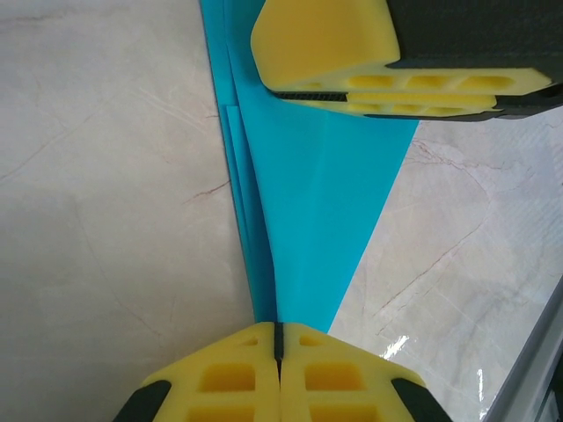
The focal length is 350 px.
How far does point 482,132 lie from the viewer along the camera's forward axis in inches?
7.85

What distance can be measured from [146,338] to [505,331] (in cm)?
21.1

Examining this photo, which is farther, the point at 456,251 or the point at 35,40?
the point at 456,251

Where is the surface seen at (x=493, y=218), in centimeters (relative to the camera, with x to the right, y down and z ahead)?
(12.7, 0.4, 20.1)

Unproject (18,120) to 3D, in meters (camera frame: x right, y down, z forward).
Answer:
(-0.049, -0.018, 0.065)

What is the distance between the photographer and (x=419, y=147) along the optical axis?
0.154 metres

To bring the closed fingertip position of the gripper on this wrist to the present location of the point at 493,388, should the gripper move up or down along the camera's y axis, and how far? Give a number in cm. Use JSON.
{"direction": "down", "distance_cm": 6.2}

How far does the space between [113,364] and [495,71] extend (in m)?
0.097

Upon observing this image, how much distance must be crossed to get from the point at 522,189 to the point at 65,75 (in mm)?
271

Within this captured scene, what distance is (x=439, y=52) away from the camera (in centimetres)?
5.8

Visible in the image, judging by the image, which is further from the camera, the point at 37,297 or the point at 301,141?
the point at 301,141

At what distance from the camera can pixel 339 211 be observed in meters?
0.116

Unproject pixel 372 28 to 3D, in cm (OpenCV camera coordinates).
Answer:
(1.7, -3.2, 6.0)

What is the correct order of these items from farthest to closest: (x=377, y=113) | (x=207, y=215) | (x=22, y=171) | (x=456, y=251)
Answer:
(x=456, y=251), (x=377, y=113), (x=207, y=215), (x=22, y=171)

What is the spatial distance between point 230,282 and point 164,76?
5.5 cm

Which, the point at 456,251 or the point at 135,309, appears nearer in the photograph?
the point at 135,309

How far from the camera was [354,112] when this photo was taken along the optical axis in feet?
0.365

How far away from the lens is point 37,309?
2.58 inches

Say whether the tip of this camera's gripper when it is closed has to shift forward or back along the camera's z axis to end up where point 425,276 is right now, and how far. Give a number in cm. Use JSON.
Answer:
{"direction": "forward", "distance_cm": 5.8}

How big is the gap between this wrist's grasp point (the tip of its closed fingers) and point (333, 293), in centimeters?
2.9

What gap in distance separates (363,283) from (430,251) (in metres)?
0.049

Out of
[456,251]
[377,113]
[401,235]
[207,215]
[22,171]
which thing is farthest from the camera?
[456,251]

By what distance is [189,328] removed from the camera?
8.4 centimetres

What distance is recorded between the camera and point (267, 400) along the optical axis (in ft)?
0.184

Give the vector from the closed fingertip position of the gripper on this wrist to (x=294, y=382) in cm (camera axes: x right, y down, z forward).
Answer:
(0.2, -0.5, -3.2)

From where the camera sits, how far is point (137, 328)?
7.6 centimetres
